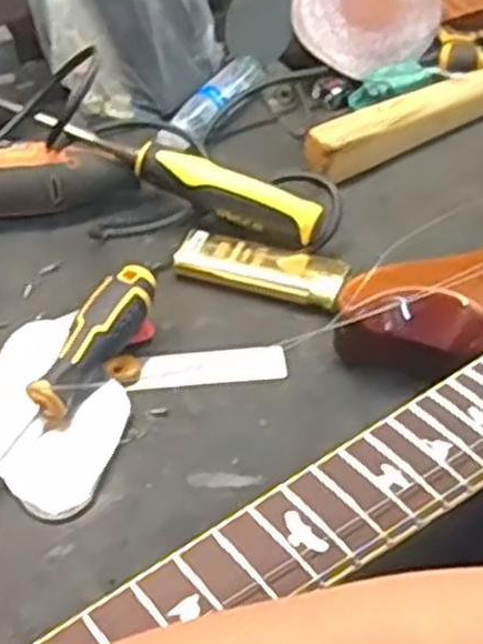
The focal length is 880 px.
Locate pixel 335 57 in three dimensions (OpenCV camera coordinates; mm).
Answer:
(71, -202, 728)

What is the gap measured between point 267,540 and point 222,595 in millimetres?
34

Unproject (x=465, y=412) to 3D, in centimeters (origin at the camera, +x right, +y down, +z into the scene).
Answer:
(10.6, 4.4, 43.1)

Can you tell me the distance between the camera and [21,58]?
29.59 inches

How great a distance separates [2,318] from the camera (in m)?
0.56

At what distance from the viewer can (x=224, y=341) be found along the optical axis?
21.88 inches

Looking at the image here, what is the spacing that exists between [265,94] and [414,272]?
26.3cm

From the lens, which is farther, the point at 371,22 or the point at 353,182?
the point at 371,22

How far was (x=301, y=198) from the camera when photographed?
59.8 cm

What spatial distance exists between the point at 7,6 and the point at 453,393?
0.46m

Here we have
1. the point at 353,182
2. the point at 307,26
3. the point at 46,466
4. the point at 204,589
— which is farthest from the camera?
the point at 307,26

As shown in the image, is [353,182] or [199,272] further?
[353,182]

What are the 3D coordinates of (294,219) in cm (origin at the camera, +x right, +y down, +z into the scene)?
(3.3, -6.5, 59.3)

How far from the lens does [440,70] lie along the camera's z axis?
2.407 ft

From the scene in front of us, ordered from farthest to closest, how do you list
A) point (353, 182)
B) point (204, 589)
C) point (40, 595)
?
1. point (353, 182)
2. point (40, 595)
3. point (204, 589)

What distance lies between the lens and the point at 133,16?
707 mm

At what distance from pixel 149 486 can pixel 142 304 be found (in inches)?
4.44

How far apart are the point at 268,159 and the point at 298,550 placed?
1.303 ft

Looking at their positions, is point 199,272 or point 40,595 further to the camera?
point 199,272

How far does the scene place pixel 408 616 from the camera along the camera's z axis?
249mm

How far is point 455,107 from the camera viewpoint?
682mm

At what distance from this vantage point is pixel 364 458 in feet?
1.35

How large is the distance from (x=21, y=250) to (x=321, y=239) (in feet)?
0.66
